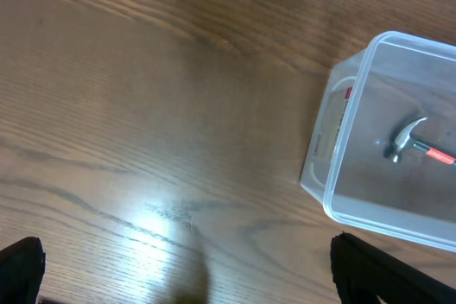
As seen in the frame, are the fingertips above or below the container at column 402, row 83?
Below.
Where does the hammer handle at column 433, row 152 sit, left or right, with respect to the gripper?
Right.
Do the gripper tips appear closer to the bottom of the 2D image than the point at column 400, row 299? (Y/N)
N.
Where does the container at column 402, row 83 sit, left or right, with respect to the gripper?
Right.
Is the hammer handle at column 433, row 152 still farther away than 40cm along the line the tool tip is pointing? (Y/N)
N.
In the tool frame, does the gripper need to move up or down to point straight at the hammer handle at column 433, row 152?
Down.
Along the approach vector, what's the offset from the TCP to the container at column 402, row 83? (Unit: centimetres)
28.4cm.
